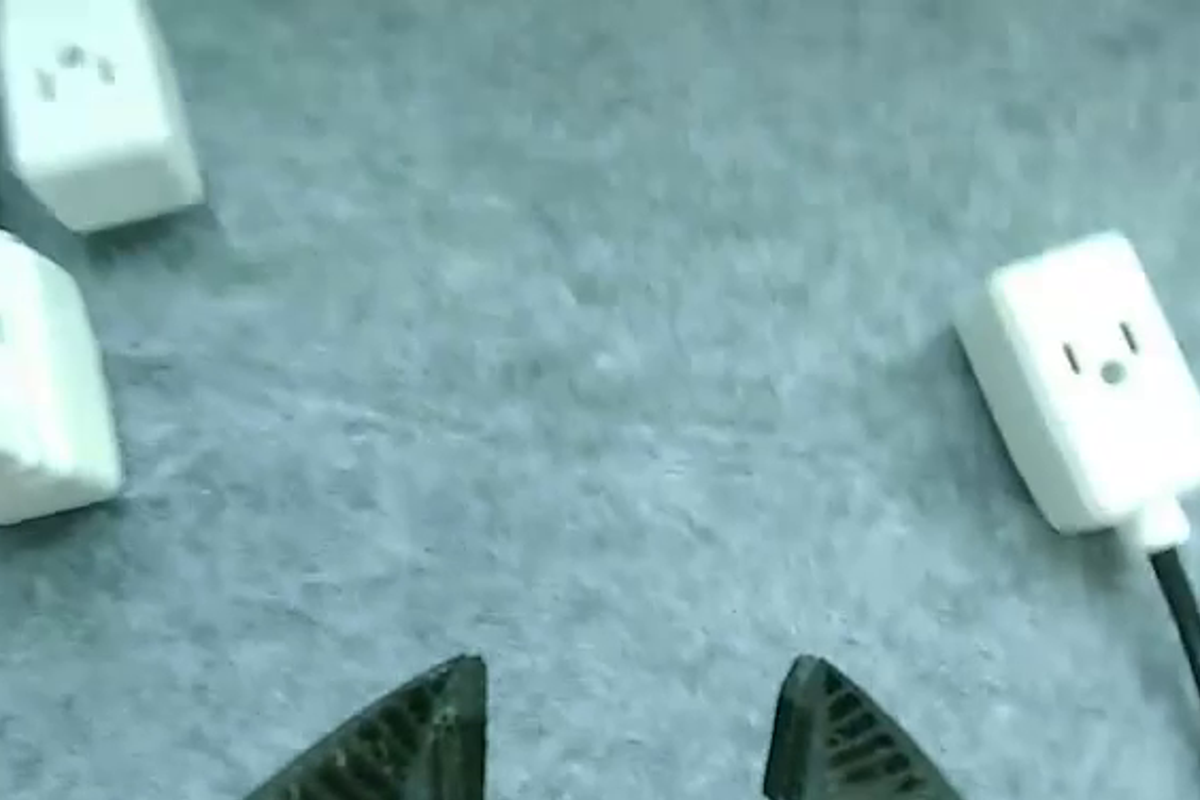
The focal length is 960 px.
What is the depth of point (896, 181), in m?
0.198
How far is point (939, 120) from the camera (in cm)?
20.0
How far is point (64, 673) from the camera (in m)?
0.187
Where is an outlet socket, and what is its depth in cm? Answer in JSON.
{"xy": [1096, 384], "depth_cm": 17.3}
